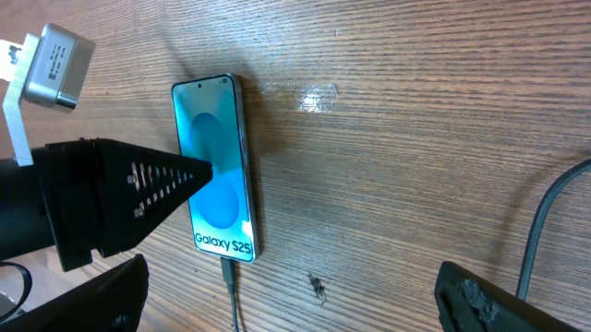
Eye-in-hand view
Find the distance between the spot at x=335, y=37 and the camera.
approx. 18 cm
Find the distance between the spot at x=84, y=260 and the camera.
approx. 16 cm
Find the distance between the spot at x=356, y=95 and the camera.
approx. 18 cm
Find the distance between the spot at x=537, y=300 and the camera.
approx. 15 cm
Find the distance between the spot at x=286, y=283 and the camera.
approx. 23 cm
